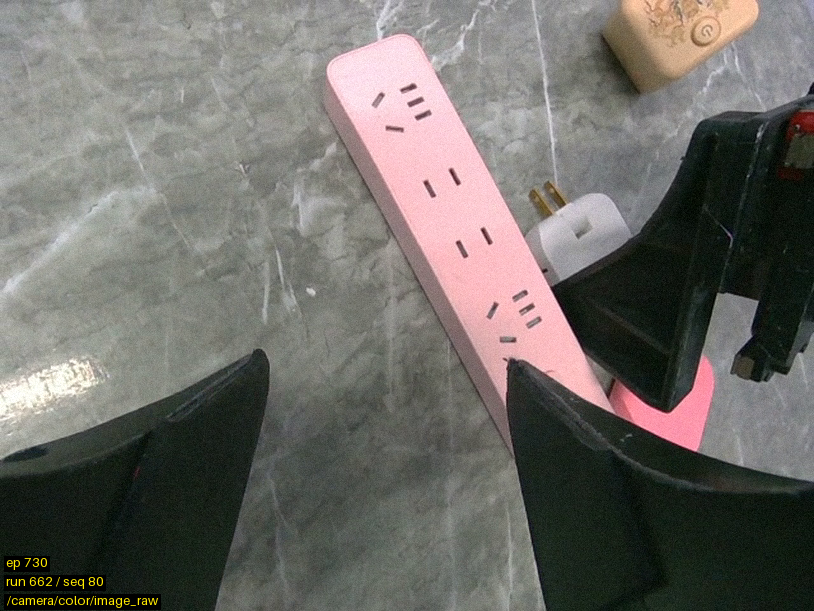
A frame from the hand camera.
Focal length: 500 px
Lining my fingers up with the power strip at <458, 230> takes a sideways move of 0.027 m to the right.
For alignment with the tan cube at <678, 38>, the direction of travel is right.
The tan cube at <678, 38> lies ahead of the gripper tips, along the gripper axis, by 0.211 m.
